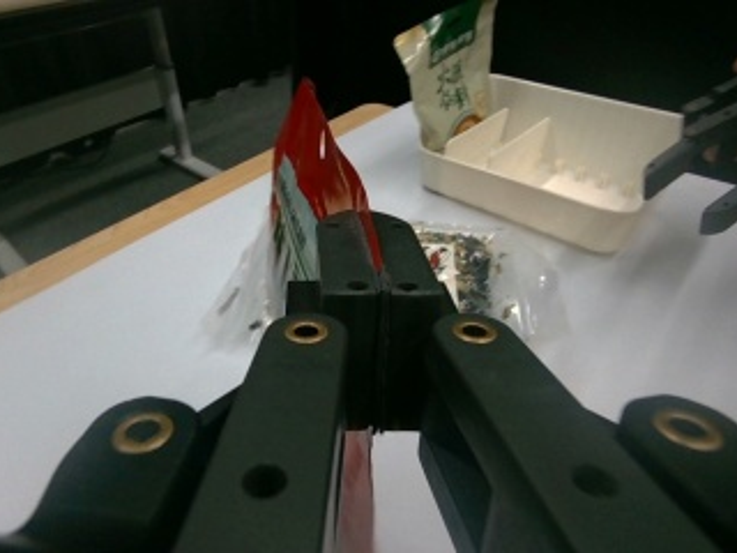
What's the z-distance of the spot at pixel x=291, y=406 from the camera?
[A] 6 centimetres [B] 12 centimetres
A

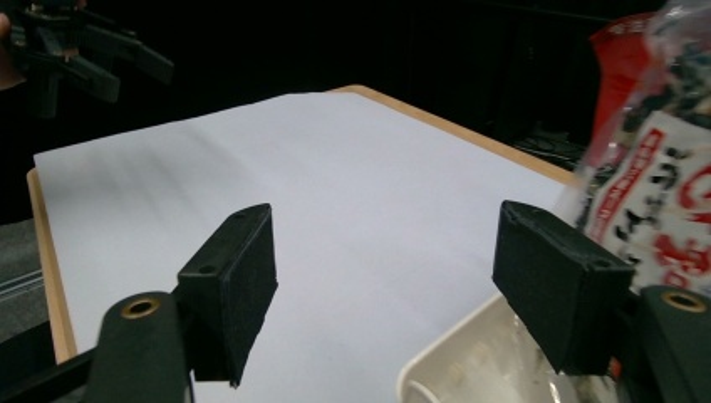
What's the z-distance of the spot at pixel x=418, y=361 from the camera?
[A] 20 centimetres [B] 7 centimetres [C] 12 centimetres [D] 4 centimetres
A

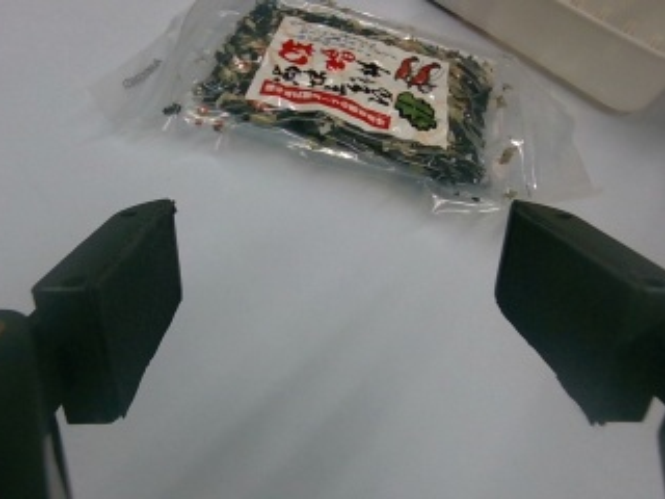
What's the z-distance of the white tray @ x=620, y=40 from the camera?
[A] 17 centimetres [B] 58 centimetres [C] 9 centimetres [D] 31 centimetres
D

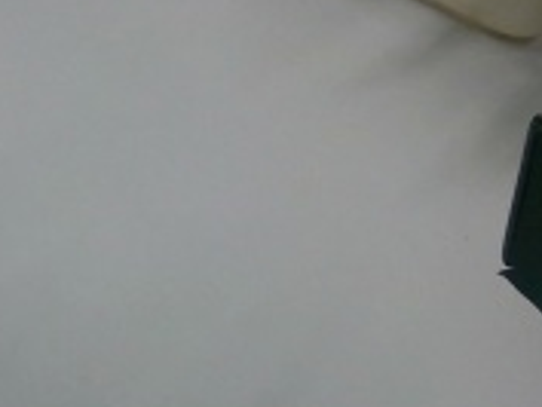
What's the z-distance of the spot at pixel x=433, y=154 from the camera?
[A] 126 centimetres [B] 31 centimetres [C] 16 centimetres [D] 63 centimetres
B

